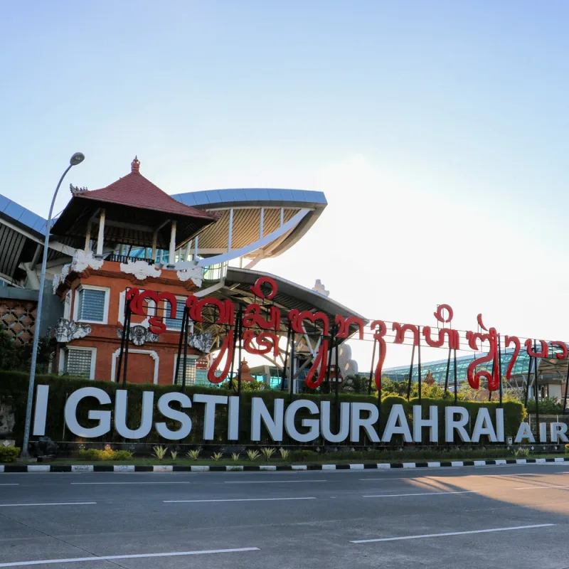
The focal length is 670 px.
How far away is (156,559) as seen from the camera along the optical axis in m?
6.44

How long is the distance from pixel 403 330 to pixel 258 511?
72.5 ft

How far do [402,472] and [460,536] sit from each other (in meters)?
13.2

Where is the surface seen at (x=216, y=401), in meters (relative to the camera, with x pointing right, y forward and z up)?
(-2.60, 25.58, -4.47)

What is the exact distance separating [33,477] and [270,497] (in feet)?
21.7

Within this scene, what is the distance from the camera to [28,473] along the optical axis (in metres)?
17.6

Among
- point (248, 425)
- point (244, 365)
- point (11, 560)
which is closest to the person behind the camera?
point (11, 560)

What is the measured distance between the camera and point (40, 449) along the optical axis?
21750mm

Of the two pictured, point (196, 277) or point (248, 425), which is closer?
point (248, 425)

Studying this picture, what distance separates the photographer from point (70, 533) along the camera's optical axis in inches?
301

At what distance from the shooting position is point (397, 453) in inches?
1071

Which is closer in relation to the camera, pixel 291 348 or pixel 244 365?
pixel 291 348

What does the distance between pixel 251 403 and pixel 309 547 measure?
19206 mm

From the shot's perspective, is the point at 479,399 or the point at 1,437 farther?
the point at 479,399

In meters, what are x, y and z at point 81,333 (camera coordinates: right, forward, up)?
(-9.51, 31.34, -2.32)

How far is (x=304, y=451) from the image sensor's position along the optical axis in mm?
24641

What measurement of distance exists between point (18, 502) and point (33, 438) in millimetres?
13080

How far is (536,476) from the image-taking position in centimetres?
1927

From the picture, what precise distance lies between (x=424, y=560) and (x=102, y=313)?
90.7 feet

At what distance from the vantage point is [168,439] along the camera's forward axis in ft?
79.3

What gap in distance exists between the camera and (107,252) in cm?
3944

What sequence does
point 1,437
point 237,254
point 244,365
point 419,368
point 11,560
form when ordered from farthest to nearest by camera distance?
point 244,365 > point 237,254 > point 419,368 > point 1,437 > point 11,560

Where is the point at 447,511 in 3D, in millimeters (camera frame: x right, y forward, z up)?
(2597, 10695, -3631)
